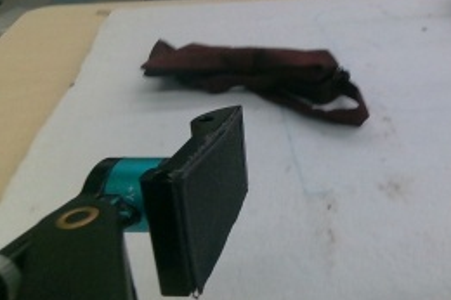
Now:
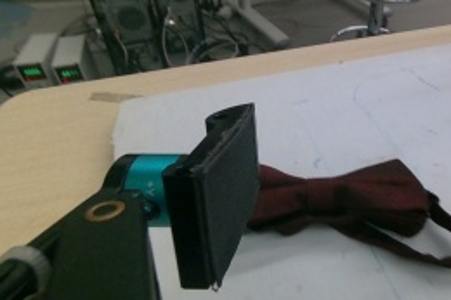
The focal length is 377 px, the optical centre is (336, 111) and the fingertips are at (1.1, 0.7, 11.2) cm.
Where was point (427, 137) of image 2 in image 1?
[370, 48]
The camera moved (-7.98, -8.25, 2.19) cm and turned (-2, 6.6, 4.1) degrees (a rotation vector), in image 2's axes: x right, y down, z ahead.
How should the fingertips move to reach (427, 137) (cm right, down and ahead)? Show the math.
Same point in image 1: (370, 48)
Lens distortion: small
With the camera's turn undone = (370, 48) rotated by (2, -6.6, -4.1) degrees = (322, 34)
Shift in x = 322 - 427 = -105 px
Pixels from centre = 322 - 336 = -14 px
Depth = (focal length * move right - pixels from centre * move ahead) / shift = (377 * (-7.98) - (-14) * 2.19) / (-105) = (-3008.46 - (-30.66)) / (-105) = -2977.8 / (-105) = 28.4 cm
Right of the camera = (x - centre x) * depth / focal length = (427 - 336) * 28.4 / 377 = 6.9 cm
Down from the camera = (y - centre y) * depth / focal length = (137 - 111) * 28.4 / 377 = 2.0 cm
Offset = (right, down, depth) - fingertips = (6.9, 2.0, 28.4) - (1.1, 0.7, 11.2) = (5.8, 1.3, 17.2) cm
Would closing now pinch that exact spot? no
